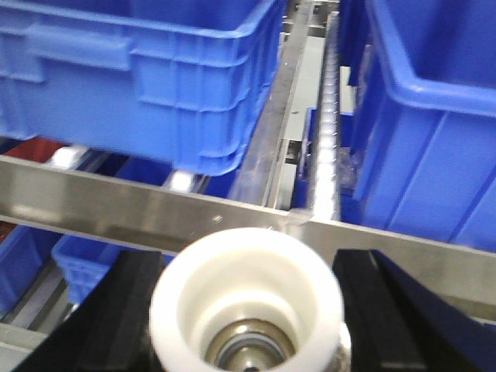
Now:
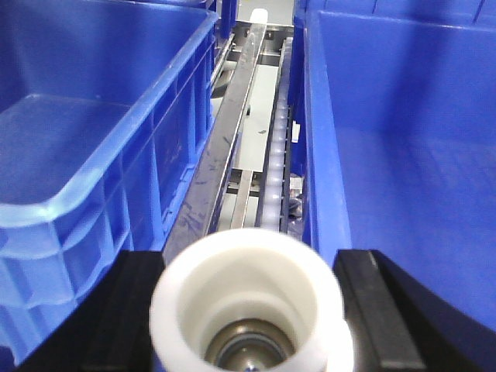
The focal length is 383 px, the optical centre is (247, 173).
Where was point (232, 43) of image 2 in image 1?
[287, 17]
